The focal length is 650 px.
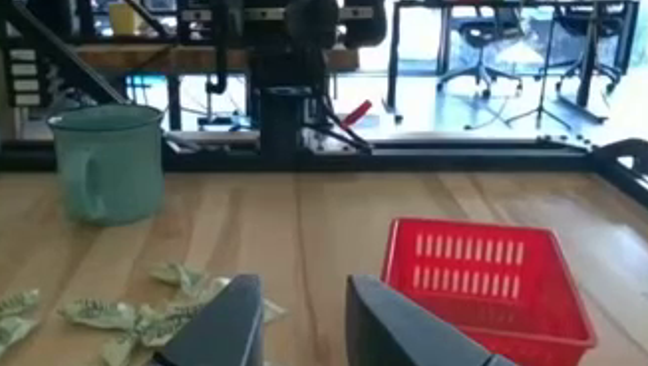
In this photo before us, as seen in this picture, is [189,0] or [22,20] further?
[22,20]

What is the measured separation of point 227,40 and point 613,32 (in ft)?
13.413

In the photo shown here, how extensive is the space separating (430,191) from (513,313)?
258mm

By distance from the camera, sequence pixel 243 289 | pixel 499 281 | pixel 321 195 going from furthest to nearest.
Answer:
pixel 321 195 > pixel 499 281 > pixel 243 289

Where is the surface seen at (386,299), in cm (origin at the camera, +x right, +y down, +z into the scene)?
(0.9, 1.7, 9.5)

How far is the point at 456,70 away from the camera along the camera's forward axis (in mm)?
4213

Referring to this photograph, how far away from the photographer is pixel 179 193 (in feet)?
2.253

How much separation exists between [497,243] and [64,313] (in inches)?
12.23

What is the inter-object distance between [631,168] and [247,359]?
76.8cm

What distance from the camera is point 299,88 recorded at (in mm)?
740

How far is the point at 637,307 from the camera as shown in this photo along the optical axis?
493 millimetres

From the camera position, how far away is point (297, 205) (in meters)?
0.665

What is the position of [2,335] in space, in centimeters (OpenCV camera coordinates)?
(-21.3, 10.1, 40.7)

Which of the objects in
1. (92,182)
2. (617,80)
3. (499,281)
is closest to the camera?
(499,281)

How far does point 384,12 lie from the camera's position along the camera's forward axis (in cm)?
56.5

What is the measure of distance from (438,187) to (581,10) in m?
3.830

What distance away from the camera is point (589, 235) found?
0.614 m

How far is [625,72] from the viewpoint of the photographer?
13.925 feet

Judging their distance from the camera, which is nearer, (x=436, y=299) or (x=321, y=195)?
(x=436, y=299)

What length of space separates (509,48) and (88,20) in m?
2.867

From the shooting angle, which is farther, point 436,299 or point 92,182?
point 92,182

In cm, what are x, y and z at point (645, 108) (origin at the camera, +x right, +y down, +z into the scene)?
(184.1, -42.8, 395.3)

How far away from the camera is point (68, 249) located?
54.6 centimetres
